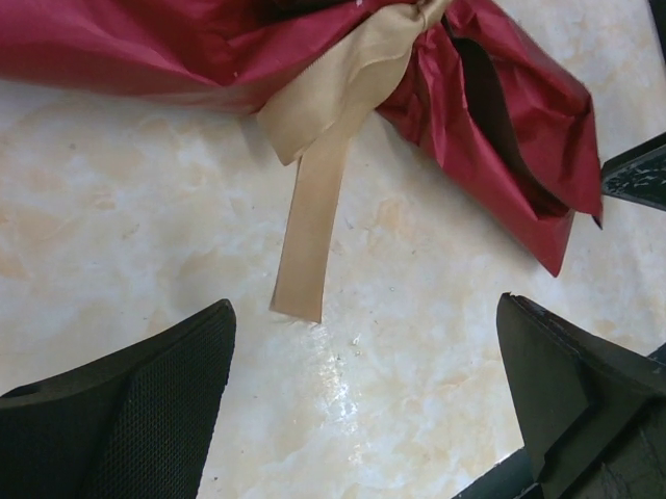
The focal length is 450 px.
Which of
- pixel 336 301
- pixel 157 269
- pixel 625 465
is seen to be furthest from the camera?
pixel 336 301

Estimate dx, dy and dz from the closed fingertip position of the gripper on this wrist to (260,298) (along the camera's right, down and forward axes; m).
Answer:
(-0.050, 0.006, 0.089)

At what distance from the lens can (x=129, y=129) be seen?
22.3 cm

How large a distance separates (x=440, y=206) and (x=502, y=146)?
0.070m

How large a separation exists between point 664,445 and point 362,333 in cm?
20.0

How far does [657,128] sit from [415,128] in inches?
12.84

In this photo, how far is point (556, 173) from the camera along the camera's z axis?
265 mm

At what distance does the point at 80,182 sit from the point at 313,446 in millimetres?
172

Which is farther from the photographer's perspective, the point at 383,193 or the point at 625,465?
the point at 383,193

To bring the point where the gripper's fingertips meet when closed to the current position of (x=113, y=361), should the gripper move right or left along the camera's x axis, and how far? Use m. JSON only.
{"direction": "left", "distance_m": 0.058}

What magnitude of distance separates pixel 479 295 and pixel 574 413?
8.41 inches

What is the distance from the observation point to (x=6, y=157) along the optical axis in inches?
7.92

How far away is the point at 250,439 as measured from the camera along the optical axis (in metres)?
0.226

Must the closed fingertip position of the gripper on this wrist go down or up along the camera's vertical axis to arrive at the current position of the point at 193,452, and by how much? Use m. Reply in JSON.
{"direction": "down", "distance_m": 0.031}

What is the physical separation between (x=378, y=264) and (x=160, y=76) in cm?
16.1

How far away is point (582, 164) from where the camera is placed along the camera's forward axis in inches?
10.57

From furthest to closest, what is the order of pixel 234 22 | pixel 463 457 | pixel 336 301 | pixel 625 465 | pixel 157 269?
pixel 463 457
pixel 336 301
pixel 157 269
pixel 234 22
pixel 625 465

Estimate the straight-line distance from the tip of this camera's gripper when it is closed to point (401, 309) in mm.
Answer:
128

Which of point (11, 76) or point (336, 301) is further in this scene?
point (336, 301)

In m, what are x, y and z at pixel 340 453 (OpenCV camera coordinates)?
(0.005, 0.111, 0.244)

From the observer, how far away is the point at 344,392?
250mm

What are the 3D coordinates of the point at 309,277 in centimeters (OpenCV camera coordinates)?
(-1.2, 1.5, 25.0)

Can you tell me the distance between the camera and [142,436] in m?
0.090

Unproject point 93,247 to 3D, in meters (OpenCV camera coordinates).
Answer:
(-0.107, -0.001, 0.210)

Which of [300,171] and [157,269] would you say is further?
[300,171]

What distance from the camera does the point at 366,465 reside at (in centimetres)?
24.9

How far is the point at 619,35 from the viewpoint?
41.8cm
